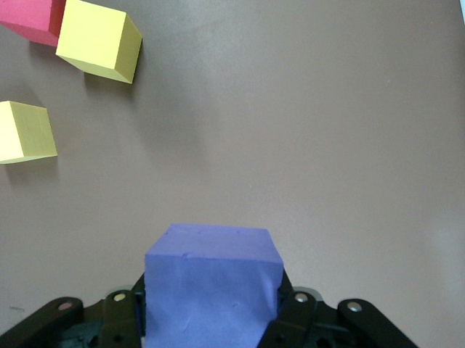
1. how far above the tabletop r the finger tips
around 8.4 inches
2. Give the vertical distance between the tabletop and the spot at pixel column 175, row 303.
around 10.2 inches
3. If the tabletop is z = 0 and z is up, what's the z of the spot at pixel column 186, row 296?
around 10.2 inches
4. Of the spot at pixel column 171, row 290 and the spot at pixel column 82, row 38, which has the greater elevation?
the spot at pixel column 171, row 290
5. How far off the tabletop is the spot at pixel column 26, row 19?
around 2.3 inches
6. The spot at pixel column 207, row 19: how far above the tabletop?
around 0.0 inches
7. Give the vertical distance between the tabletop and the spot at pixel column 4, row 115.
around 2.4 inches
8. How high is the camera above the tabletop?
around 14.6 inches
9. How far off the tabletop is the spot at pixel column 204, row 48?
around 0.0 inches
